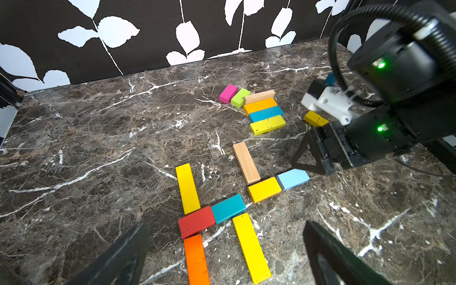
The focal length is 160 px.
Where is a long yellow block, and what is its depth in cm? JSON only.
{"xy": [187, 188], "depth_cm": 30.9}
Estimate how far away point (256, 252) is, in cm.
25.5
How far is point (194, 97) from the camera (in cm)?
46.5
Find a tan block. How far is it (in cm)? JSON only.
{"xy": [245, 161], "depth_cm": 34.3}
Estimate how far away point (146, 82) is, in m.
0.50
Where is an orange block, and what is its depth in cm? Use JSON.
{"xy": [196, 259], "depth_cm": 24.9}
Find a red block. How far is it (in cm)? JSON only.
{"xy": [196, 220], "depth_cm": 27.7}
